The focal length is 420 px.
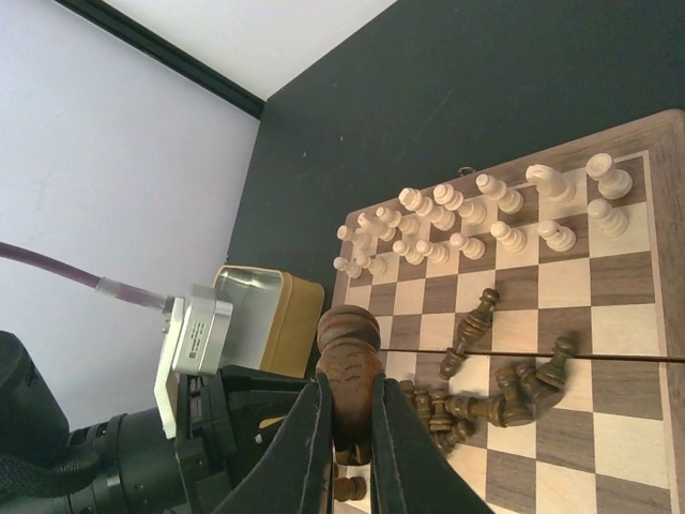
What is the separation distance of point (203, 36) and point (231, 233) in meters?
0.344

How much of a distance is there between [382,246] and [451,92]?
0.577 ft

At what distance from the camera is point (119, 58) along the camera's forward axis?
716 millimetres

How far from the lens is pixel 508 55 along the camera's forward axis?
0.379 metres

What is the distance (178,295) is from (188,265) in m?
0.057

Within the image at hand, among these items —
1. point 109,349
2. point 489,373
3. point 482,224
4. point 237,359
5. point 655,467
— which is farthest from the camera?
point 109,349

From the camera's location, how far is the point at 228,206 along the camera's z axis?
2.677 feet

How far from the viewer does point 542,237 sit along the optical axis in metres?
0.275

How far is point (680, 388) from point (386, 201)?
0.267 metres

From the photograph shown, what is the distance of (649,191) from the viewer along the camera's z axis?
0.235m

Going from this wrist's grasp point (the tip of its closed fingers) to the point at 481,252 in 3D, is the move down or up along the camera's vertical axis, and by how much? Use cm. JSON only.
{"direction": "up", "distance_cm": 3.8}

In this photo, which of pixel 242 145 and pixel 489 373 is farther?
pixel 242 145

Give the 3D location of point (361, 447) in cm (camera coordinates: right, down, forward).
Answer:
(0.5, 3.8, 8.5)

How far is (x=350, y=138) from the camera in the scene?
54.0 cm

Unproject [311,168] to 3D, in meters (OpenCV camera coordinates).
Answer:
(-0.037, -0.126, 0.591)

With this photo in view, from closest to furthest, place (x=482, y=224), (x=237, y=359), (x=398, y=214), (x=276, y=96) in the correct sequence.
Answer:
1. (x=482, y=224)
2. (x=398, y=214)
3. (x=237, y=359)
4. (x=276, y=96)

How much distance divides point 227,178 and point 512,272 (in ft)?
2.152

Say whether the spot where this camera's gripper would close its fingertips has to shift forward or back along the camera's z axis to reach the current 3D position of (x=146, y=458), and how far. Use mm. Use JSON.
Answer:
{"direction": "forward", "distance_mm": 126}

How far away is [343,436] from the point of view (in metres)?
0.084

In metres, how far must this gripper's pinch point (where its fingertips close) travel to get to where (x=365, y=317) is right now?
0.022

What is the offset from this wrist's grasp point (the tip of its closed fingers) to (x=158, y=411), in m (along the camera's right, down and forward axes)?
(-0.107, 0.056, 0.145)

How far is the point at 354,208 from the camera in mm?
483

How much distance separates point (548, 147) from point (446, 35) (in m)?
0.216

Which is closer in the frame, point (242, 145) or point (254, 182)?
point (254, 182)

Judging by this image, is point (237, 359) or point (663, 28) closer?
point (663, 28)

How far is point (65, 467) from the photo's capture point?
0.207 metres

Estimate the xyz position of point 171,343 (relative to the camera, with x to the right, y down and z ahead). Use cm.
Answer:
(-8.6, 4.4, 21.6)
